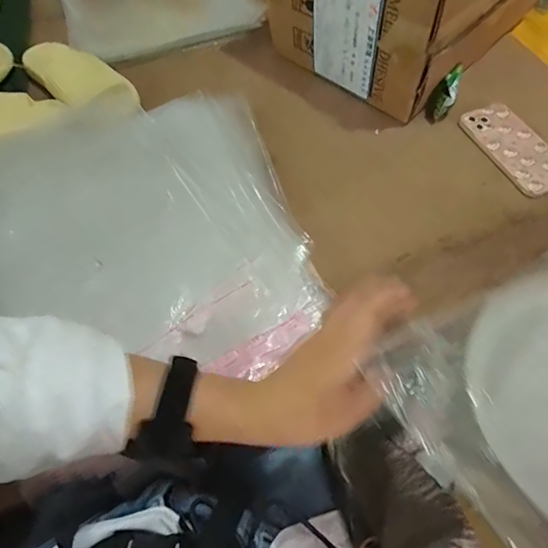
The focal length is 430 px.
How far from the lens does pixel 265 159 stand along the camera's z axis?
0.553 m

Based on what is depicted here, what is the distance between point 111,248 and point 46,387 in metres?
0.261

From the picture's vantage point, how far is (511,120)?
588 mm

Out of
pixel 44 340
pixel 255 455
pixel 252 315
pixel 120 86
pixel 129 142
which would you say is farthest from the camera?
pixel 120 86

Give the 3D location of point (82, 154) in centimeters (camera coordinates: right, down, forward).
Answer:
(-25.3, -15.9, 55.9)

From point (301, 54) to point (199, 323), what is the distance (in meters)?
0.455

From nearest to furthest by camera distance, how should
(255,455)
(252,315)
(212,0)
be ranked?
(252,315) < (255,455) < (212,0)

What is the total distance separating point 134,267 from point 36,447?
25.4cm

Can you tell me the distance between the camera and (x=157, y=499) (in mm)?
389

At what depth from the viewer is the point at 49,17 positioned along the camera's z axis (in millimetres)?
839

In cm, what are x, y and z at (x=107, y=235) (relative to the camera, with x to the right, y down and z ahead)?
(-19.7, -4.8, 51.1)

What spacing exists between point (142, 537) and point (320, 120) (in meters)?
0.534

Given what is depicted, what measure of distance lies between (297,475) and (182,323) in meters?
0.222

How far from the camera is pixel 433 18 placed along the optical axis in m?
0.461

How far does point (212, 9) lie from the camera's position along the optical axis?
820 mm

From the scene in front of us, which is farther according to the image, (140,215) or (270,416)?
(140,215)

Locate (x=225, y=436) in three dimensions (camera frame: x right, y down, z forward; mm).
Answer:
(-32, 107, 298)

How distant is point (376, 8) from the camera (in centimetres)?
49.8

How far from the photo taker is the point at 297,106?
627mm

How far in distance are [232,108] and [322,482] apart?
1.584 feet

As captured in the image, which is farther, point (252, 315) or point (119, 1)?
point (119, 1)

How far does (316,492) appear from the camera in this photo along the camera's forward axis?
0.511 meters

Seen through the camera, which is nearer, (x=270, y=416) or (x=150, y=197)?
(x=270, y=416)
